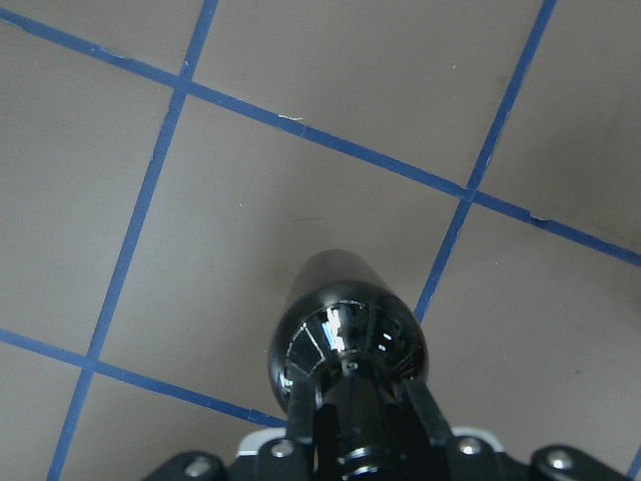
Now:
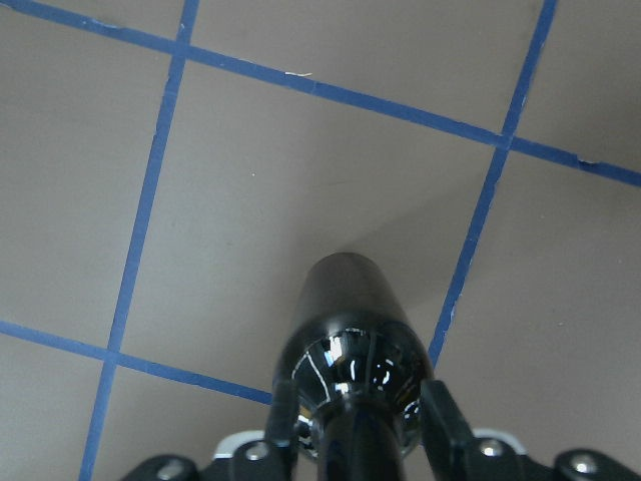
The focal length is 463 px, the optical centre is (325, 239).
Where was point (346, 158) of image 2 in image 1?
[327, 197]
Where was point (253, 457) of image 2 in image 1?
on the gripper
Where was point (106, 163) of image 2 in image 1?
[102, 182]
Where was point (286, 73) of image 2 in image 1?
[279, 116]
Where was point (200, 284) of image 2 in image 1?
[182, 301]
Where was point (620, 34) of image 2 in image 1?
[574, 111]
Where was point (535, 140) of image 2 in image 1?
[495, 196]
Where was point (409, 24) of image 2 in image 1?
[393, 83]
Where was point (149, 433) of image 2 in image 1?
[120, 438]
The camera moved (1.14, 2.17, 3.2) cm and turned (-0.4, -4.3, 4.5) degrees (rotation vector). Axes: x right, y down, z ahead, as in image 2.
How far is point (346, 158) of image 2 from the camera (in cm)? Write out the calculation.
In image 1: (327, 197)
Lens distortion: small
Without the rotation = (327, 197) rotated by (0.4, 4.3, -4.5) degrees = (358, 192)
Disparity in y = 192 - 158 = 34 px
Pixels from centre = 192 - 239 = -47 px
Depth = (focal length * move down - pixels from centre * move ahead) / disparity = (463 * 2.17 - (-47) * 3.2) / 34 = (1004.71 - (-150.4)) / 34 = 1155.11 / 34 = 34.0 cm
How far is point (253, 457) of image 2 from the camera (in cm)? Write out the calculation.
In image 1: it moves with the camera, so can't triangulate
Estimated depth ≈ 10.9 cm
